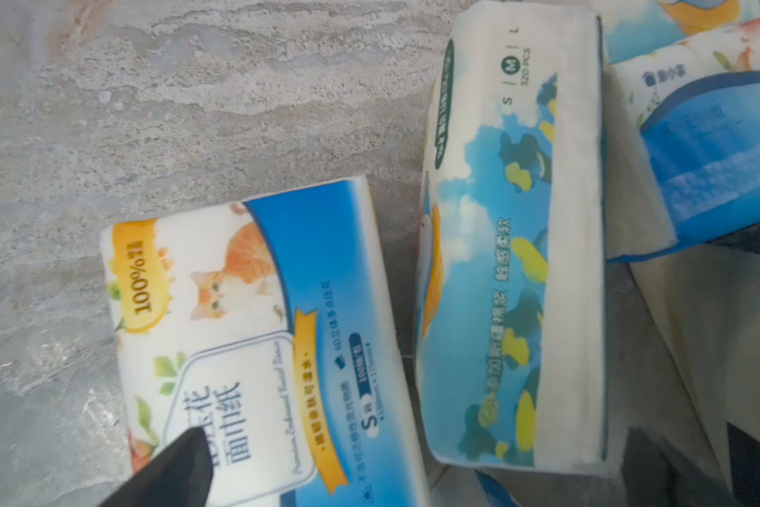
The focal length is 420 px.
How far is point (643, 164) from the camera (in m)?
0.153
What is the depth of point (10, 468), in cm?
18.0
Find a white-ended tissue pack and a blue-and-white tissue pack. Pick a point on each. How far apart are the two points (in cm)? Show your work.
White-ended tissue pack: at (250, 306), depth: about 14.2 cm
Blue-and-white tissue pack: at (511, 261), depth: about 13.7 cm
Gap across the image: about 8.7 cm
Depth gap = 14.2 - 13.7 = 0.5 cm
Total distance = sqrt(gap across the image^2 + depth gap^2) = sqrt(8.7^2 + 0.5^2) = 8.7 cm
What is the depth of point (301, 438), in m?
0.138
